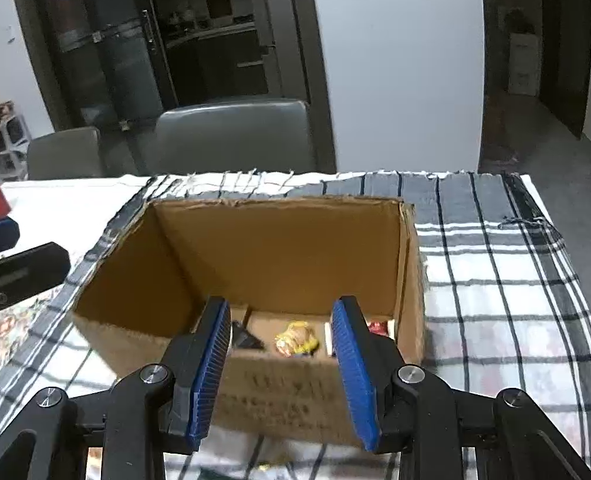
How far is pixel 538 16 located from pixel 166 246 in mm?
3519

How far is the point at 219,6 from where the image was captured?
3149 mm

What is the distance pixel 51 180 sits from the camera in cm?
85.0

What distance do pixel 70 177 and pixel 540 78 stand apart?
3554 mm

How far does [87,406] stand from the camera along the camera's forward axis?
6.7 cm

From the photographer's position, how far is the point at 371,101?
1265mm

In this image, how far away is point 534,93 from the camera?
2613 mm

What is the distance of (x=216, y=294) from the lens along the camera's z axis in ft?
1.284

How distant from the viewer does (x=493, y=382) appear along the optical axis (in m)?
0.285

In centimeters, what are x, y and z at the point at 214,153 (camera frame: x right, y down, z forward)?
(-16.5, -17.5, 71.1)

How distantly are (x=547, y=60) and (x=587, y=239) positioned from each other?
78.31 inches

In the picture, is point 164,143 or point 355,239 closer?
point 355,239

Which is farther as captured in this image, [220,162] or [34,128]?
[34,128]

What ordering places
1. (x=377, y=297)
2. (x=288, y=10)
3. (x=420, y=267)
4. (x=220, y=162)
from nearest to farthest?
(x=420, y=267) → (x=377, y=297) → (x=220, y=162) → (x=288, y=10)

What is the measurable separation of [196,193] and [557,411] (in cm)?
62.8

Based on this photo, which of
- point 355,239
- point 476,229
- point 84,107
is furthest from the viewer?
point 84,107

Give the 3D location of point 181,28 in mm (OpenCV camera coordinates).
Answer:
(-1196, -2202, 3192)

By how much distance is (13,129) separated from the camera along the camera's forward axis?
64.28 inches

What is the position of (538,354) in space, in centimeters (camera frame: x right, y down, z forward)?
(24.3, 12.0, 29.1)

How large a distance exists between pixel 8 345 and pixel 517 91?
3.670 metres

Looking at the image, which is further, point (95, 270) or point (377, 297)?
point (377, 297)

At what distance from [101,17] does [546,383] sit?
1990 millimetres

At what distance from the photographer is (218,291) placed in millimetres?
387
